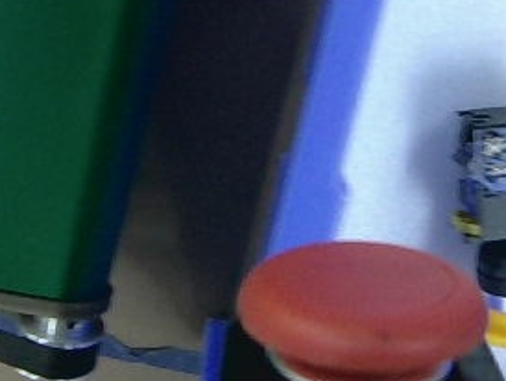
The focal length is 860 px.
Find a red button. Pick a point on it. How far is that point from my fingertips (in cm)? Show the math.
Where the fingertips would meet: at (351, 375), depth ≈ 16.0 cm
Red button: at (355, 313), depth ≈ 13.6 cm
Ahead = object depth − fingertip depth = 13.6 − 16.0 = -2.4 cm
Right of the fingertips ≈ -0.1 cm
Down from the fingertips ≈ -1.9 cm
Straight-line distance = √(ahead² + right² + down²) = √((-2.4)² + (-0.1)² + (-1.9)²) = 3.1 cm
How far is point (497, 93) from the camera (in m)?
0.31
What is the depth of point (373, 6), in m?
0.19
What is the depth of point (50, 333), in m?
0.27
